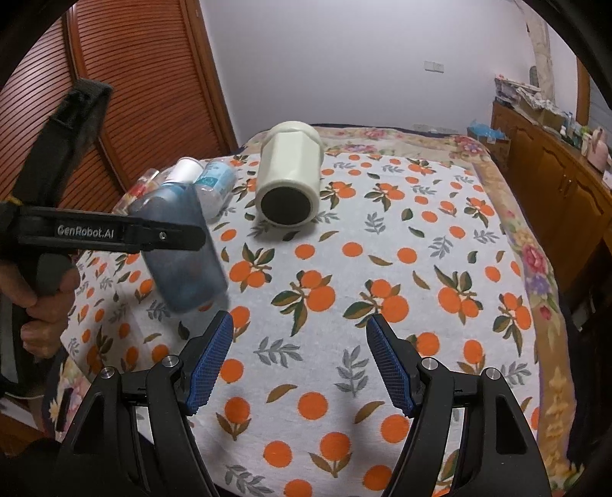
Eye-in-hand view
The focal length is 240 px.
[request] Find out if the big cream cup is farther than 0.4 meters from the camera
Return JSON.
[reply] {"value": false}
[request] From this vantage point, how far off is the table seen at 402,267? Report lengths in meters. Return JSON.
[reply] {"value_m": 0.209}
[request] From this vantage point, how far off is the point at 300,274? Report lengths in meters. Return JSON.
[reply] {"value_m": 0.223}
